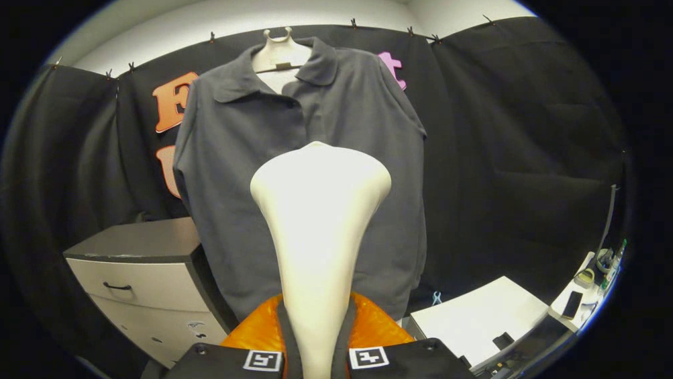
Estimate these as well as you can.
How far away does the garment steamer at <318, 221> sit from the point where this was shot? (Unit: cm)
12.3 centimetres
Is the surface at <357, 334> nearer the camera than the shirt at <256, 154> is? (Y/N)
Y
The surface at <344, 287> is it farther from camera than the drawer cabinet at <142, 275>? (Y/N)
N
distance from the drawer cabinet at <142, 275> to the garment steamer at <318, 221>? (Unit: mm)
488 millimetres
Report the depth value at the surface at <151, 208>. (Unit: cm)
95.0 centimetres
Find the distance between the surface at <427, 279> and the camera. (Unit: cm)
120.6 centimetres
